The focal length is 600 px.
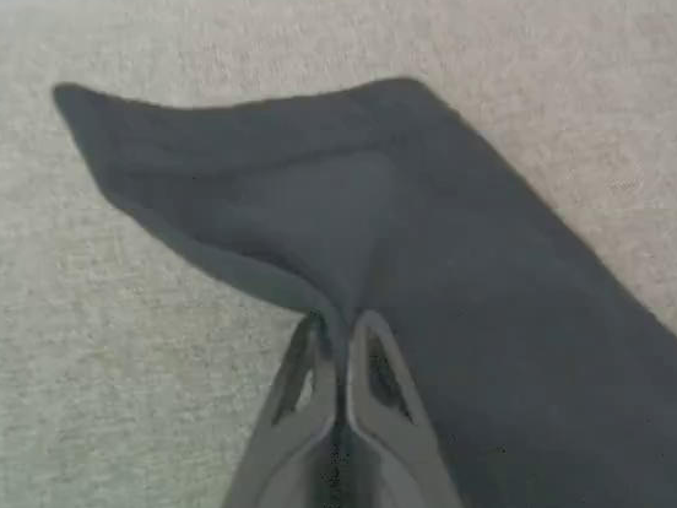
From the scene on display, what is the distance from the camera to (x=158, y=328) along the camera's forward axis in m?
0.149

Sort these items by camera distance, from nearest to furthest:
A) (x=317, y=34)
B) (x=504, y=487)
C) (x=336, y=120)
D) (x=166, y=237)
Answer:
(x=504, y=487)
(x=166, y=237)
(x=336, y=120)
(x=317, y=34)

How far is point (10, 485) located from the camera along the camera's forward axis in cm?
13.1

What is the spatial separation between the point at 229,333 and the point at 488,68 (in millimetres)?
122

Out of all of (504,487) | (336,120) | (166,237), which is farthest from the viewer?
(336,120)

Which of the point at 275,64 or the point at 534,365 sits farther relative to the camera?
the point at 275,64

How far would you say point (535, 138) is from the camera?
0.182 m

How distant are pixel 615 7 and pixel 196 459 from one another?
0.683ft

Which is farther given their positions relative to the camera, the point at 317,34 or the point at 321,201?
the point at 317,34

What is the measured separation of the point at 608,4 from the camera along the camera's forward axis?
21.9cm

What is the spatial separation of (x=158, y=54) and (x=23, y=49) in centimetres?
4.5

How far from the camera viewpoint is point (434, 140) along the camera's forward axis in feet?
0.580

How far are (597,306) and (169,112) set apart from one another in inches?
5.20

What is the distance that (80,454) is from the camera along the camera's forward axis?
134 mm

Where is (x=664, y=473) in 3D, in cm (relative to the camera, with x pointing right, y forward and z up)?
(7.3, 13.3, -5.0)

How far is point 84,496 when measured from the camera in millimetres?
130

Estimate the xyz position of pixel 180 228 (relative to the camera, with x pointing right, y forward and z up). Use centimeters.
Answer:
(-3.9, 15.1, 0.6)

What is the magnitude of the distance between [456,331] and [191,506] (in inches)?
2.78

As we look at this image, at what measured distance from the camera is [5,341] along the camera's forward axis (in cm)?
14.6

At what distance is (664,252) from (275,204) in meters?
0.107

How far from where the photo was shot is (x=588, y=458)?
134 millimetres

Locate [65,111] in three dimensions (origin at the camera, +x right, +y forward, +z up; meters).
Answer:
(-0.079, 0.177, 0.041)
